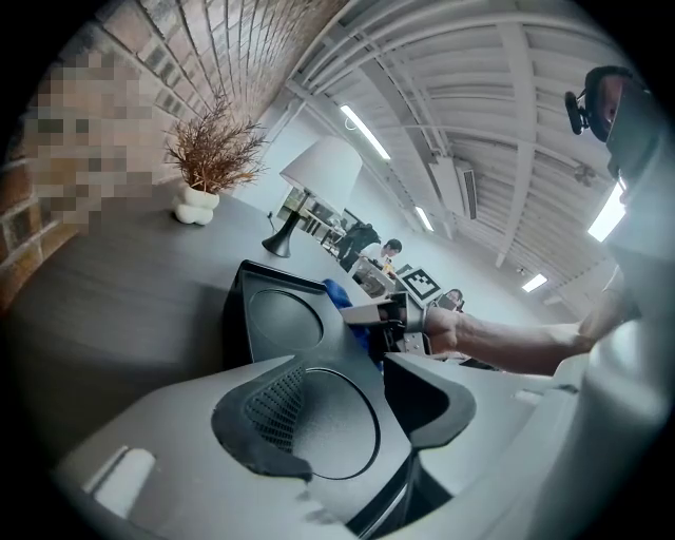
[request] closer to camera: the spot at (x=403, y=335) or the spot at (x=288, y=139)?
(1) the spot at (x=288, y=139) (2) the spot at (x=403, y=335)
[reply] 2
[request] closer to camera: the spot at (x=467, y=304) or the spot at (x=366, y=145)?
(1) the spot at (x=467, y=304) (2) the spot at (x=366, y=145)
[reply] 2
[request] closer to camera: the spot at (x=232, y=200) or the spot at (x=283, y=235)?
(1) the spot at (x=232, y=200) (2) the spot at (x=283, y=235)
[reply] 2
[request] What's the depth to the spot at (x=477, y=257)?
(1) 18.53 m (2) 3.54 m (3) 6.15 m (4) 10.67 m
[reply] 2
